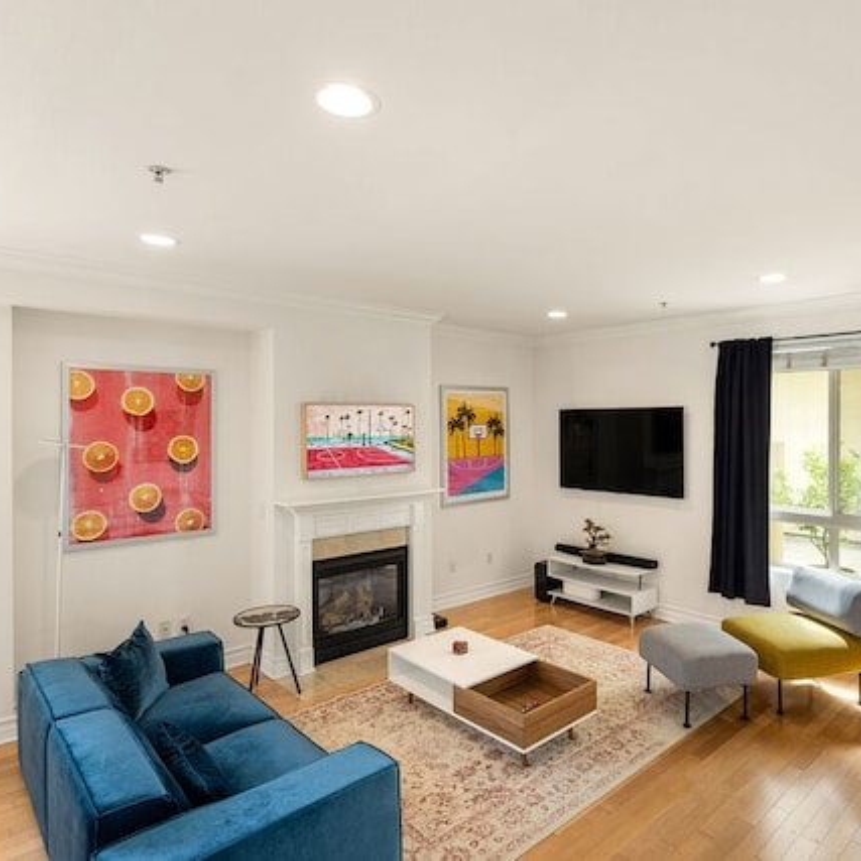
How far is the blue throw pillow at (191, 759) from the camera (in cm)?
206.4
